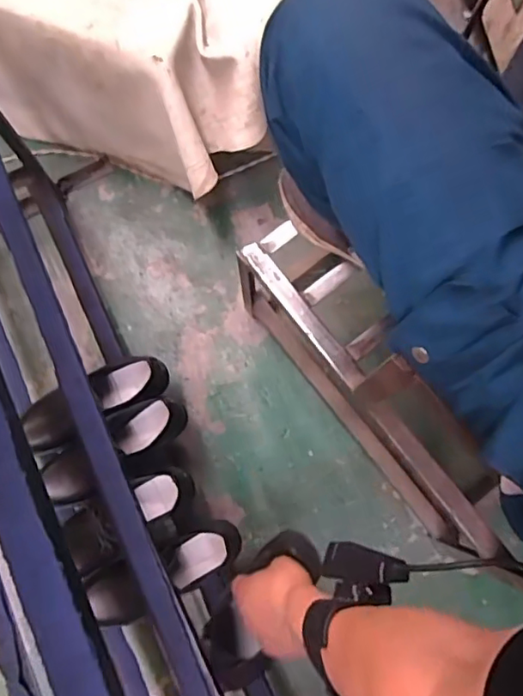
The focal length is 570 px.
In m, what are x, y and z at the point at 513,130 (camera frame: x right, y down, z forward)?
(0.167, -0.144, 0.367)

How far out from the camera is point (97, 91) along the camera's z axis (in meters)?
0.943

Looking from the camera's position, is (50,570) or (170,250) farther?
(170,250)

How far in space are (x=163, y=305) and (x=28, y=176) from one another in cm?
34.4

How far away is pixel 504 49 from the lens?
3.483ft

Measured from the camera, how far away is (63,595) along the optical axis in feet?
1.127

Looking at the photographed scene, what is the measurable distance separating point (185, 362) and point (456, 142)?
780 mm

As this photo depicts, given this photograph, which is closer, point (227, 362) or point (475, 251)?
point (475, 251)

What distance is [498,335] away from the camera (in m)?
0.363

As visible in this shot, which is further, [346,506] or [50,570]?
[346,506]

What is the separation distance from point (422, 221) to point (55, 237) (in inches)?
36.02

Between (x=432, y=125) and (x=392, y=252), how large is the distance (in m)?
0.086

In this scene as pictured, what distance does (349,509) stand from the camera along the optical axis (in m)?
1.038

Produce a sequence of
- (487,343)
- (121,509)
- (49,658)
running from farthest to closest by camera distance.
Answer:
(121,509) → (487,343) → (49,658)

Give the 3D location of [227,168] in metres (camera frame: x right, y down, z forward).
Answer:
(-0.071, -0.373, 1.154)

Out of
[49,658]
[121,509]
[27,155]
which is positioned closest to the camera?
[49,658]

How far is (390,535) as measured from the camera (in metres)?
1.014

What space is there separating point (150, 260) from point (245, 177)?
0.264m

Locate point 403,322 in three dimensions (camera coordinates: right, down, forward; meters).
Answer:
(0.103, -0.020, 0.413)

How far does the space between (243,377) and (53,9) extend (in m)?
0.671

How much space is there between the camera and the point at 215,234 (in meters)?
1.113

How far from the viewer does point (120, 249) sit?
112.1 cm

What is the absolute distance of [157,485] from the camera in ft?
3.012
